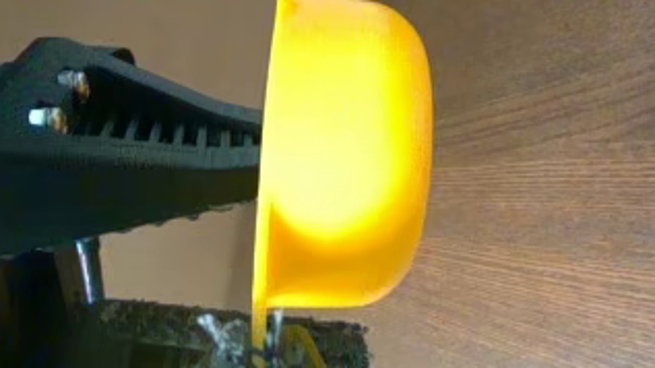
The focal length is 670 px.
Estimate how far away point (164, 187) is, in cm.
11.8
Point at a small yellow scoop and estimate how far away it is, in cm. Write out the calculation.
Location: (344, 154)
Opposite edges: (335, 308), (358, 1)
Size in pixels = √((358 - 335)² + (308 - 1)²) = 308 px
Real size ≈ 4.4 cm
Depth = focal length · real size / size in pixels = 670 · 4.4 / 308 = 9.6 cm
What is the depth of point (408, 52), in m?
0.096
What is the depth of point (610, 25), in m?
0.310
